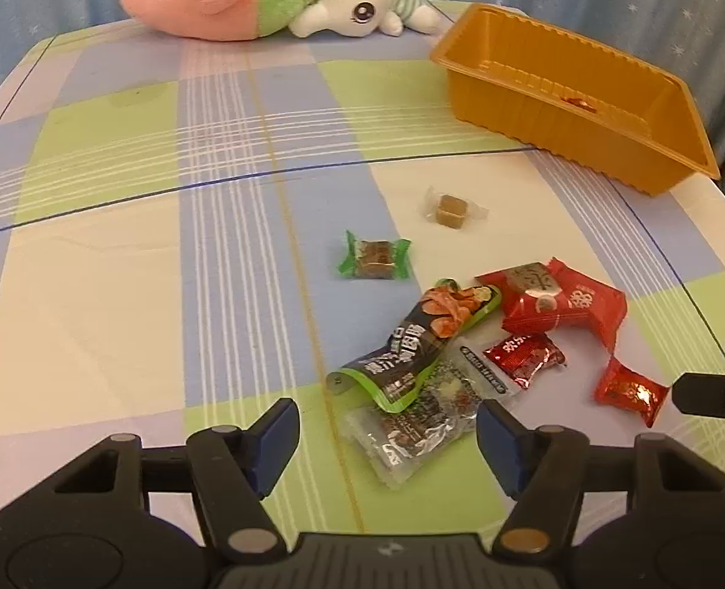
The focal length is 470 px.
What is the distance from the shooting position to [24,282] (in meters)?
0.268

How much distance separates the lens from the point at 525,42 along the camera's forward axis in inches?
18.21

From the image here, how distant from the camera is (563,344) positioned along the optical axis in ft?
0.900

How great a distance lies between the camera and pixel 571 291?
0.273 meters

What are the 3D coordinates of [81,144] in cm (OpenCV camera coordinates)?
(-25.9, -13.7, 35.6)

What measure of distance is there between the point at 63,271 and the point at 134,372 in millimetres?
105

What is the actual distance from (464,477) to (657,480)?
0.166m

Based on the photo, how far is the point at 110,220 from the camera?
306 millimetres

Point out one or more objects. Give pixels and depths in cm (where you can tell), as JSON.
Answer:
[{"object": "green-wrapped candy", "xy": [374, 259], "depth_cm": 28.6}, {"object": "clear packet", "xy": [414, 430]}, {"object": "clear-wrapped brown candy", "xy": [452, 210]}, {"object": "orange tray", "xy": [669, 149]}, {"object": "black-green packet", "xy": [416, 346], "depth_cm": 23.1}, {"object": "small red candy", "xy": [629, 389], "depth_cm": 24.0}]

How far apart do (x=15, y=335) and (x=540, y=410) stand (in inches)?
13.12

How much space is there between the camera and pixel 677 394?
0.575 feet

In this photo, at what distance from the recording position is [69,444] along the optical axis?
0.211 meters

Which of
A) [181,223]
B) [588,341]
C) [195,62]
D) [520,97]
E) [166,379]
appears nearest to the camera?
[166,379]

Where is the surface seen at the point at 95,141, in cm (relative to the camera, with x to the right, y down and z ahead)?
(-24.5, -13.9, 35.9)

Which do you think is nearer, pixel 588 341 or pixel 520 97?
pixel 588 341

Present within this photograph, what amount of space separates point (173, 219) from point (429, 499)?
0.814ft

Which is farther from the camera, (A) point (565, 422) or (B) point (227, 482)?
(A) point (565, 422)

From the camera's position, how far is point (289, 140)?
1.212 feet
